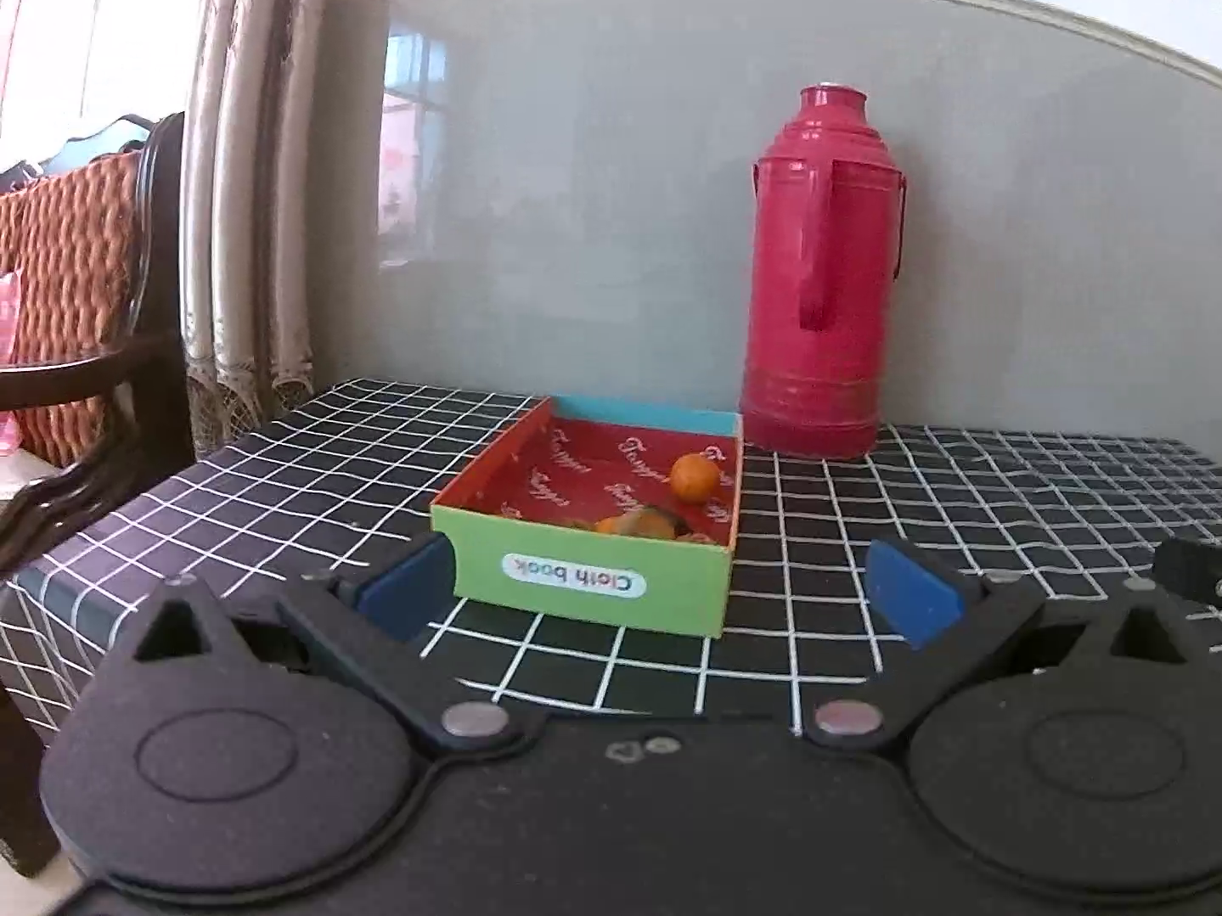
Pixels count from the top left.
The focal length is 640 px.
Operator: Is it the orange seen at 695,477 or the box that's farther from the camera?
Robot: The box is further.
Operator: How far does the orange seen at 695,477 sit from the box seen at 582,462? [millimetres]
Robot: ~119mm
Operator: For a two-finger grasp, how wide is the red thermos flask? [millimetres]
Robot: Best guess: 141mm.
